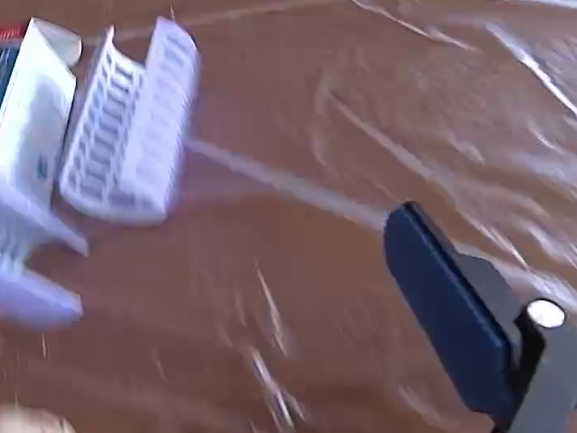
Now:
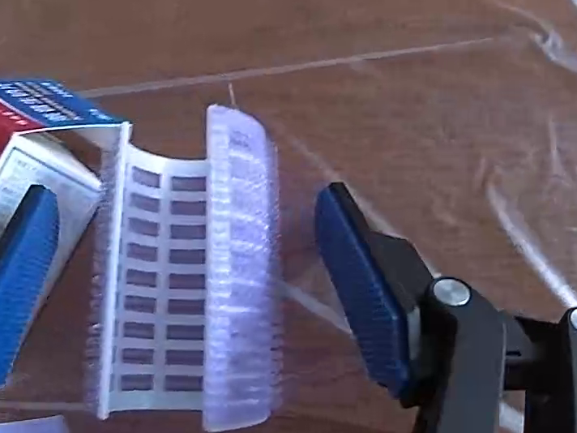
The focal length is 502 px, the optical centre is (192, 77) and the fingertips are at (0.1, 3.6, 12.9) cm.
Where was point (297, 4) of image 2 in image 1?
out of view
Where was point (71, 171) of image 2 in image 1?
[59, 73]
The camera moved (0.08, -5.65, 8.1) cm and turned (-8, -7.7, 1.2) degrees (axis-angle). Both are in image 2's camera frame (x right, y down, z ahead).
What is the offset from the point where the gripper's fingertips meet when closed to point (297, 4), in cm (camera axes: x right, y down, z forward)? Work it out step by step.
Match in image 1: out of view, so can't triangulate
Estimated depth ≈ 16.2 cm
Right of the camera = (x - centre x) * depth / focal length = (297 - 192) * 16.2 / 502 = 3.4 cm
Down from the camera = (y - centre y) * depth / focal length = (4 - 77) * 16.2 / 502 = -2.4 cm
Offset = (right, down, depth) - fingertips = (3.4, -2.4, 16.2) - (0.1, 3.6, 12.9) = (3.3, -6.0, 3.3) cm
Would closing now pinch that exact spot? no
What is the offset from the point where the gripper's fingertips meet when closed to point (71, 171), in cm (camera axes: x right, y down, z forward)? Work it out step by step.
Match in image 1: (59, 73)
Lens distortion: small
Corrected for the turn = (59, 73) rotated by (8, 7.7, -1.2) degrees = (127, 5)
Parallax in y = 5 - 171 = -166 px
Pixels from centre = 5 - 77 = -72 px
Depth = (focal length * move down - pixels from centre * move ahead) / parallax = (502 * (-5.65) - (-72) * 8.1) / (-166) = (-2836.3 - (-583.2)) / (-166) = -2253.1 / (-166) = 13.6 cm
Right of the camera = (x - centre x) * depth / focal length = (71 - 192) * 13.6 / 502 = -3.3 cm
Down from the camera = (y - centre y) * depth / focal length = (171 - 77) * 13.6 / 502 = 2.5 cm
Offset = (right, down, depth) - fingertips = (-3.3, 2.5, 13.6) - (0.1, 3.6, 12.9) = (-3.4, -1.1, 0.7) cm
Would closing now pinch that exact spot? maybe
